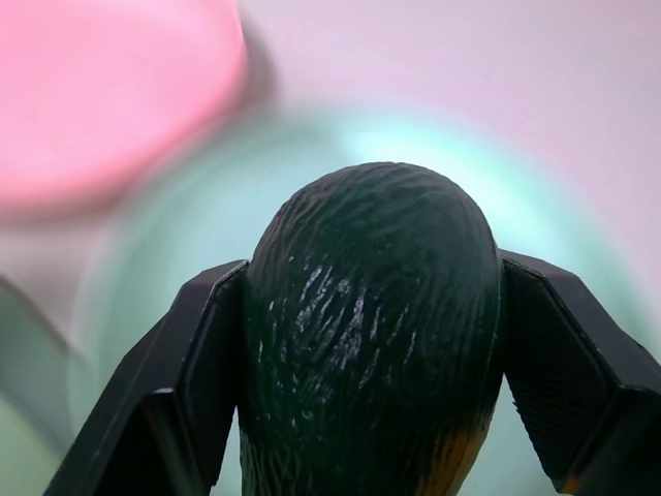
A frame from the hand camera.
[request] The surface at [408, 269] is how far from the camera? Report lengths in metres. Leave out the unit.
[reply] 0.068
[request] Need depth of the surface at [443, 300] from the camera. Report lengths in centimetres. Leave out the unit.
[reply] 6.7
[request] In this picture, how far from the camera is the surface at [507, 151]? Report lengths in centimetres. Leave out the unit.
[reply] 21.9
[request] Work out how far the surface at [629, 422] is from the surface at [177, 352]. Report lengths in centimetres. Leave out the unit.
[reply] 6.6
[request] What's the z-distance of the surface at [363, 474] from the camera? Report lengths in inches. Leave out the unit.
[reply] 2.4
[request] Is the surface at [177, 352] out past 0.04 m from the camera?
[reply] yes
